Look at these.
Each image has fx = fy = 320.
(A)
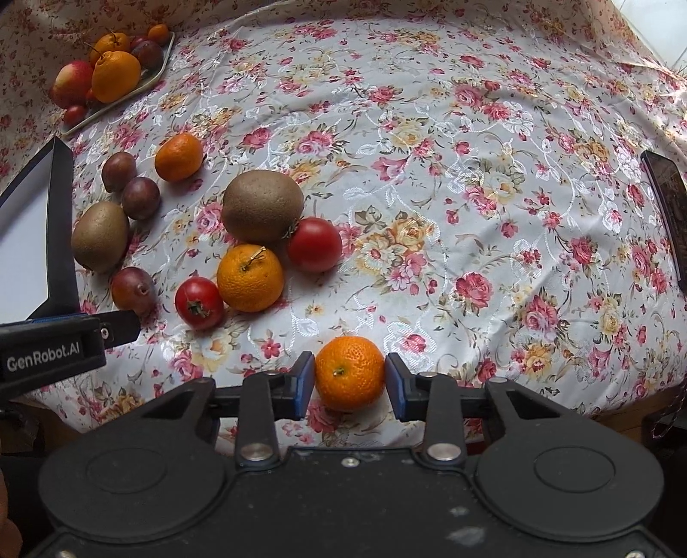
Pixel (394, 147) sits 0.233 m from the camera.
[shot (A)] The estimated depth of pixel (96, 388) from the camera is 0.175 m.
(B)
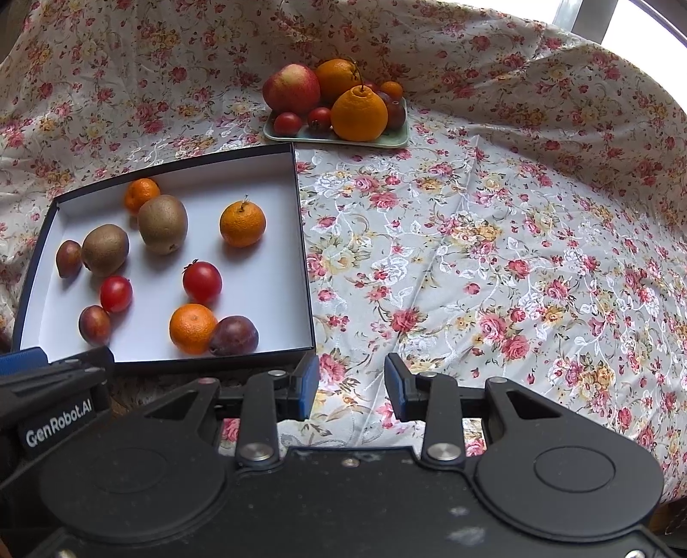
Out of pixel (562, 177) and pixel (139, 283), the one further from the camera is pixel (562, 177).
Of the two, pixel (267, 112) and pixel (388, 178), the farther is pixel (267, 112).
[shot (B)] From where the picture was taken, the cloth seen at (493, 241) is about 0.308 m away.
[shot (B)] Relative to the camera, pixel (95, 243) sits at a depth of 0.228 m.
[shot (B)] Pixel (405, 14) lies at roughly 0.338 m from the camera.
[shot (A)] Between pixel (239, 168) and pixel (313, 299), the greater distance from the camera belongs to pixel (239, 168).
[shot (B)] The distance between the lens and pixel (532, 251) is 0.308 m.
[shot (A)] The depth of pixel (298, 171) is 0.230 m.
